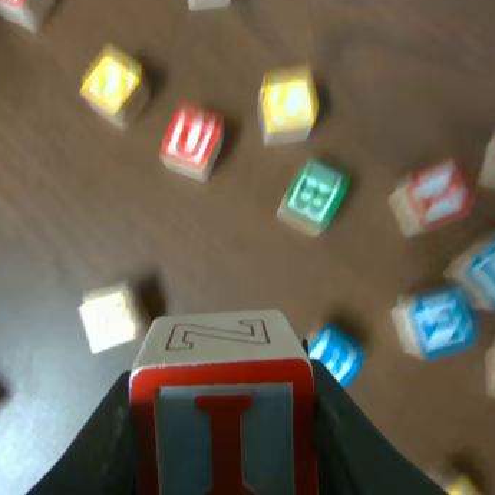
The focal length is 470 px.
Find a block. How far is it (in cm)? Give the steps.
Pixel: (221, 372)
Edges: (131, 407), (313, 401)
Span in the image = sqrt((313 - 131)**2 + (407 - 401)**2) = 182 px
Physical span ~ 3.0 cm
Distance from the camera = focal length * physical span / span in the image = 470 * 3.0 / 182 = 7.7 cm
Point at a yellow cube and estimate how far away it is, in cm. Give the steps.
Pixel: (289, 102)
Edges: (258, 109), (318, 103)
Span in the image = sqrt((318 - 258)**2 + (109 - 103)**2) = 60 px
Physical span ~ 3.7 cm
Distance from the camera = focal length * physical span / span in the image = 470 * 3.7 / 60 = 29.0 cm
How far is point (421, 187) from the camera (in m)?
0.275
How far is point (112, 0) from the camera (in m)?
0.335
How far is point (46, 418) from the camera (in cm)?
30.4
